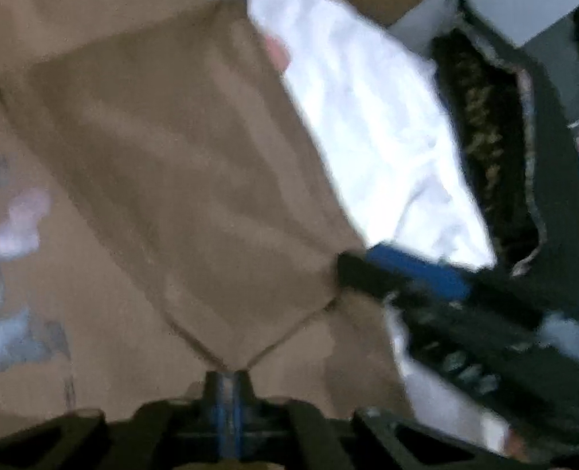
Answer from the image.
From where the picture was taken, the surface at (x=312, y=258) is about 22.0 cm away.
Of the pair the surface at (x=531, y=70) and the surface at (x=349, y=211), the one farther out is the surface at (x=531, y=70).
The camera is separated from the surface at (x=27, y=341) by 12.7 cm.
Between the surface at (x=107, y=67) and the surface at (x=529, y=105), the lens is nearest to the surface at (x=107, y=67).
